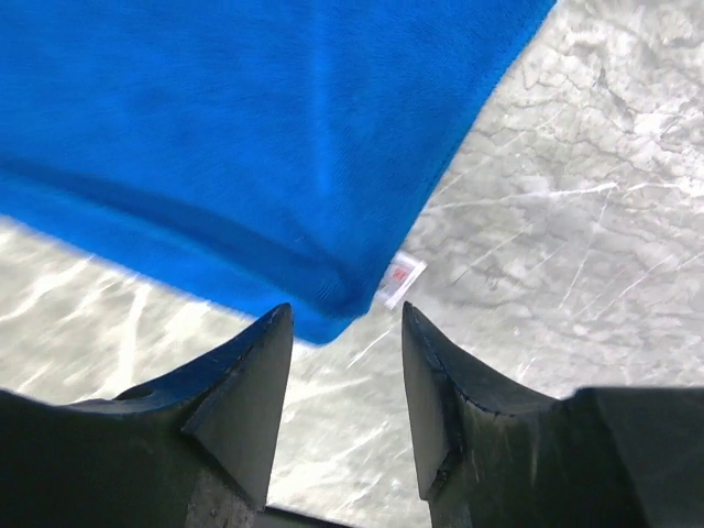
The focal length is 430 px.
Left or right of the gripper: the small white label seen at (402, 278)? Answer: right
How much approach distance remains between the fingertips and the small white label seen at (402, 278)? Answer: 4.9 centimeters
